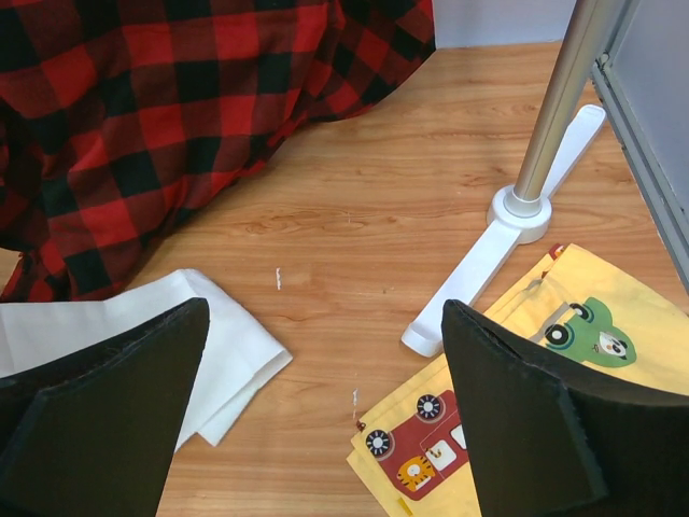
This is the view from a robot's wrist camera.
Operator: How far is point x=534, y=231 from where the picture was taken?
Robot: Depth: 0.402m.
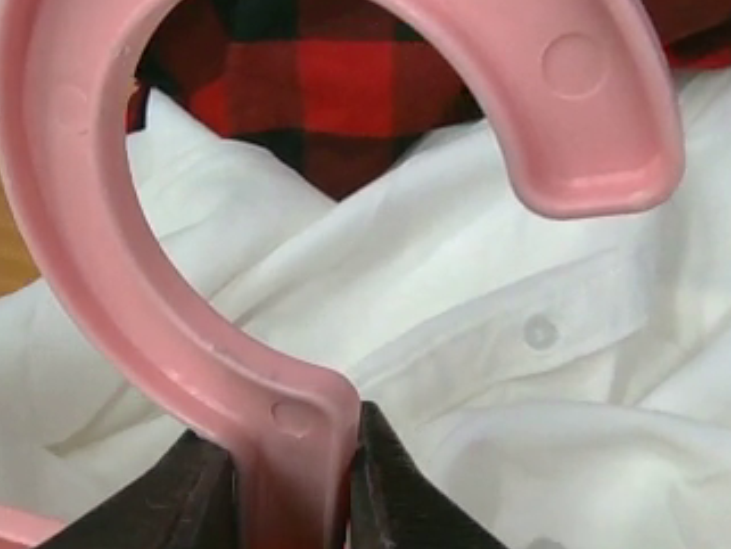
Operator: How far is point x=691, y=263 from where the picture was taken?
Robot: Depth: 0.363m.
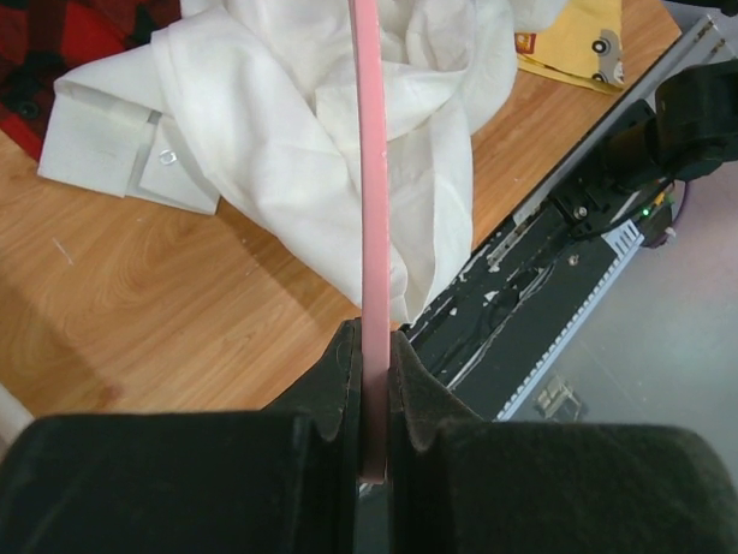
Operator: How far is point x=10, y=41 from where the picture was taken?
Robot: Depth: 0.270m.
